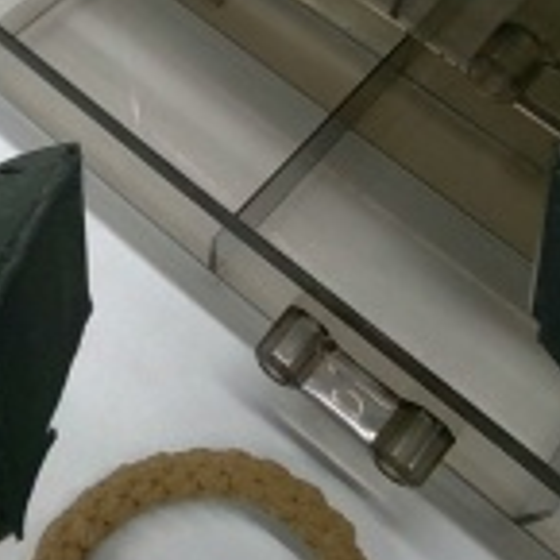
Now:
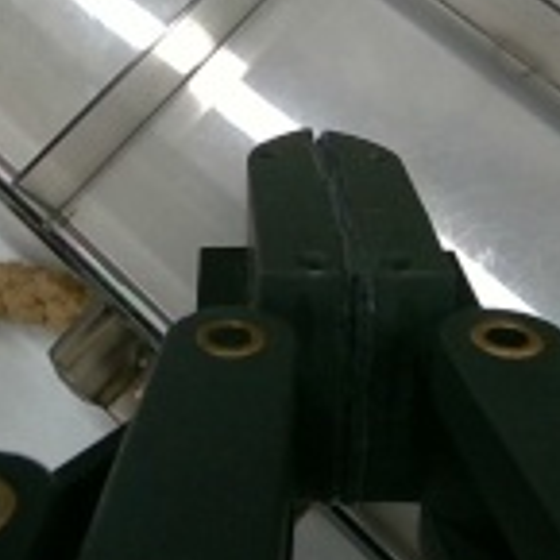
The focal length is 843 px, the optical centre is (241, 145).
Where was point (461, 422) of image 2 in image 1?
on the gripper
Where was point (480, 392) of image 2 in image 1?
on the gripper
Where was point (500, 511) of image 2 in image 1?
on the gripper
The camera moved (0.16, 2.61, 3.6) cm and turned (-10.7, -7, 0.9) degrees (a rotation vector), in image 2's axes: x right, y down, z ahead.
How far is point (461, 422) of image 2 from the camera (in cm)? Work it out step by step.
Match in image 1: it moves with the camera, so can't triangulate
Depth ≈ 6.3 cm
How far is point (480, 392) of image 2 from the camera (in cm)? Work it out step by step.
Match in image 1: it moves with the camera, so can't triangulate
Depth ≈ 6.2 cm
